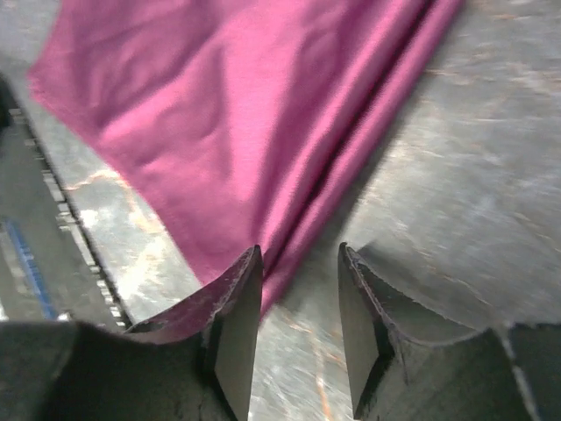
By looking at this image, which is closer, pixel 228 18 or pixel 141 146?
pixel 228 18

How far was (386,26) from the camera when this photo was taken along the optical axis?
0.140m

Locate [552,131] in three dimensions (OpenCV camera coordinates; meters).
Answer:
(0.089, -0.026, 0.117)

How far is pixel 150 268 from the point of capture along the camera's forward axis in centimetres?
22.2

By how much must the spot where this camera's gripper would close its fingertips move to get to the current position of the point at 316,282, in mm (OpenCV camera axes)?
(8, 14, 15)

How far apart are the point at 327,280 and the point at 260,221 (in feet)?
0.131

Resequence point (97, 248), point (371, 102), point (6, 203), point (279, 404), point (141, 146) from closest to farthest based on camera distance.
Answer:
point (371, 102)
point (279, 404)
point (141, 146)
point (97, 248)
point (6, 203)

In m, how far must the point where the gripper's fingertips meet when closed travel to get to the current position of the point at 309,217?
0.018

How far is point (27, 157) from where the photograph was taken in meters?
0.296

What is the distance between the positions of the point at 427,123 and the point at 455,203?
1.25 inches

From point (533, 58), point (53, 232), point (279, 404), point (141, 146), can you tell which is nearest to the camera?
point (533, 58)

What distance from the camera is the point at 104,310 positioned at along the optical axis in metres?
0.245

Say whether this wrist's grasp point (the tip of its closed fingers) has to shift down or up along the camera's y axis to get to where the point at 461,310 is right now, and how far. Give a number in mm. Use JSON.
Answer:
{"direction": "down", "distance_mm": 19}

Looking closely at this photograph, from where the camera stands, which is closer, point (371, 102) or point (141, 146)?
point (371, 102)

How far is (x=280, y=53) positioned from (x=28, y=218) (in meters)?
0.239

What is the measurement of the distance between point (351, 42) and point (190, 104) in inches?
3.50

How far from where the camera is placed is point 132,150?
0.222m

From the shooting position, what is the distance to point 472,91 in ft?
0.428

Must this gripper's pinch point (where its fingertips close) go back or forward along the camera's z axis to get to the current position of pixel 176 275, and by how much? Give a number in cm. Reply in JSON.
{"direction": "forward", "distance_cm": 6.2}

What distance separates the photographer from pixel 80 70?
249mm

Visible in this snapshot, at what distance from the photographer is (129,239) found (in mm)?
233

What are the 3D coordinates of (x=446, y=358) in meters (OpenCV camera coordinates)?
(0.020, 0.017, 0.043)

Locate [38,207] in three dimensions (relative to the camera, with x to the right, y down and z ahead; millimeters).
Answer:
(-177, -2, 287)

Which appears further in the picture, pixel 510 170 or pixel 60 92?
pixel 60 92

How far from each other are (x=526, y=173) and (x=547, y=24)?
0.049 metres

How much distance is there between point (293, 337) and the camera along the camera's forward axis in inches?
6.70

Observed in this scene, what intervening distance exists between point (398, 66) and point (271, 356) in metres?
0.137
